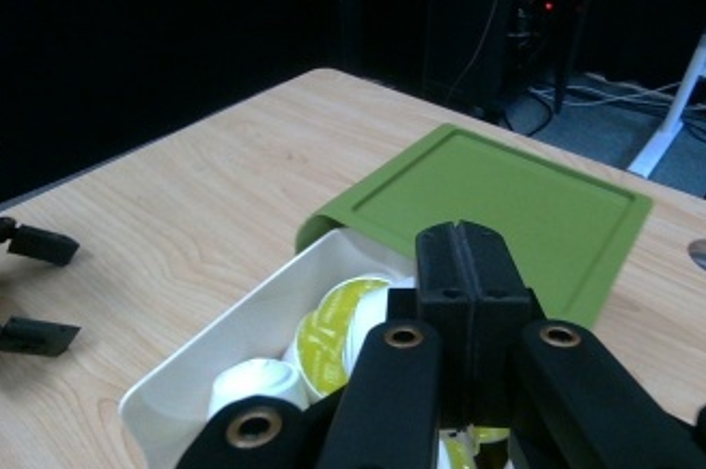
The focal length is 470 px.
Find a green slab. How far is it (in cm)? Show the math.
Location: (569, 218)
Endpoints: (358, 183), (625, 254)
Span in pixels = √((625 - 358)² + (254 - 183)²) = 276 px
True span ≈ 13.9 cm
Depth = focal length · true span / span in pixels = 470 · 13.9 / 276 = 23.7 cm
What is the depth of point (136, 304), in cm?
35.1
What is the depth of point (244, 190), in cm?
45.8
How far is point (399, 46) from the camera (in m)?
1.591
